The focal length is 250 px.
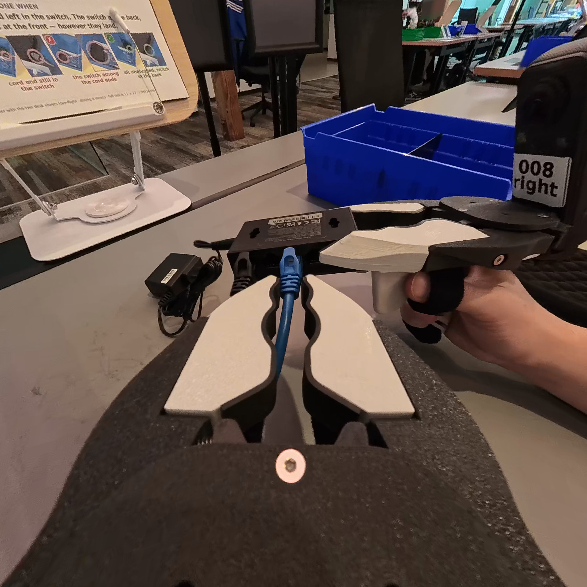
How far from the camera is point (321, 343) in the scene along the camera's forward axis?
8.4 centimetres

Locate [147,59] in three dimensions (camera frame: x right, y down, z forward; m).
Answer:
(-0.177, -0.283, 0.298)

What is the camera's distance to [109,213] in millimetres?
384

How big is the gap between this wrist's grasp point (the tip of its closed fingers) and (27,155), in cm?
409.6

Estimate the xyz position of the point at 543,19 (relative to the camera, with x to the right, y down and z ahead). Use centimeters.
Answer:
(425.7, -465.8, 419.0)

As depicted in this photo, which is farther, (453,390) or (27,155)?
(27,155)

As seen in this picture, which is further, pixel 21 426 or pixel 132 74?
pixel 132 74

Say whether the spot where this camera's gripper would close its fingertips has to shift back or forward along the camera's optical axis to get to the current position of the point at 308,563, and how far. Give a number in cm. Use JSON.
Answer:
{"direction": "back", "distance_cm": 10.6}

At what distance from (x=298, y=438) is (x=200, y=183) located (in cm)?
47.8

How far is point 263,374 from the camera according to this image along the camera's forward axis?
0.07 meters

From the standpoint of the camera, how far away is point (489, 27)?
13.585 feet

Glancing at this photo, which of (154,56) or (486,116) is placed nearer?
(154,56)

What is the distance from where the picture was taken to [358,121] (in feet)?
1.50

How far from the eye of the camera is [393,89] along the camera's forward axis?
1163mm

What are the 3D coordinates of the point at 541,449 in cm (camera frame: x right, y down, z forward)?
(17.9, 11.2, 17.7)

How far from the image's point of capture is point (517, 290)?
0.17m

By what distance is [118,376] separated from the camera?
217 millimetres

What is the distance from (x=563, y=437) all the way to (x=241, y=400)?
25.6cm

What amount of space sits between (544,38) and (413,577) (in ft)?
7.36

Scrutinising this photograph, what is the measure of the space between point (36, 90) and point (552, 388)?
52.7 cm

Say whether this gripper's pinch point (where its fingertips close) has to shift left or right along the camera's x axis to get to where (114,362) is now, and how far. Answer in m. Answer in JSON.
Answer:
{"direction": "left", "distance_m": 0.164}

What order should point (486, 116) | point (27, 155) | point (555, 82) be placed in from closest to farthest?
point (555, 82)
point (486, 116)
point (27, 155)

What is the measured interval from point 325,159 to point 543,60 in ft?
0.88

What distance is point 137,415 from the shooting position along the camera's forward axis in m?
0.06

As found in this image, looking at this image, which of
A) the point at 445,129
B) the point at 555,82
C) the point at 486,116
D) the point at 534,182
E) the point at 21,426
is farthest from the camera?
the point at 486,116

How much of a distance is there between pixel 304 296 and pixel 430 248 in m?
0.07

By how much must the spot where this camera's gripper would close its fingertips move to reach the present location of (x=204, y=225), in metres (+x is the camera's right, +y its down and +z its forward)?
(-0.136, -0.098, 0.236)
